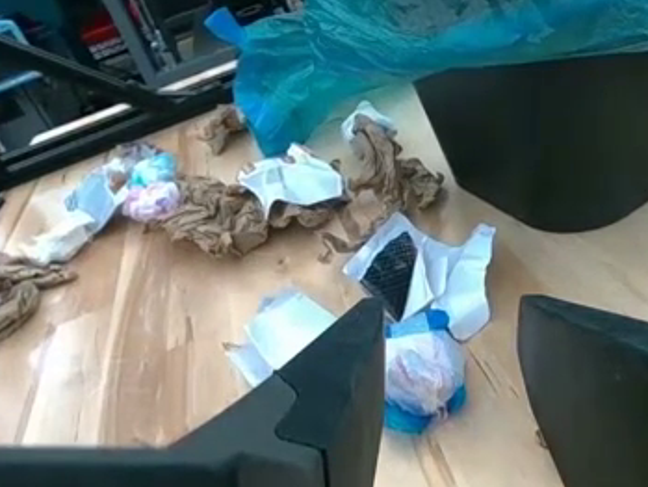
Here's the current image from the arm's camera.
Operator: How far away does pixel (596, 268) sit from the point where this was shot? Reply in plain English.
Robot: The estimated depth of pixel (596, 268) from the camera is 321 millimetres.
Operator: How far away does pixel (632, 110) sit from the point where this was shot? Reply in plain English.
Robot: The estimated depth of pixel (632, 110) from the camera is 293 millimetres.
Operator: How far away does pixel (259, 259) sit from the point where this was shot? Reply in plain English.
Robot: The estimated depth of pixel (259, 259) from the camera is 447 millimetres.
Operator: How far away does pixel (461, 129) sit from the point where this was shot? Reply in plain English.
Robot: The estimated depth of pixel (461, 129) from the camera is 374 millimetres.
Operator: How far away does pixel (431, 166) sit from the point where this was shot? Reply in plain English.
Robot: The estimated depth of pixel (431, 166) from the camera is 468 millimetres.
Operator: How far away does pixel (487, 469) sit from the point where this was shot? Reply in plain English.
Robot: The estimated depth of pixel (487, 469) from the camera is 254 millimetres.
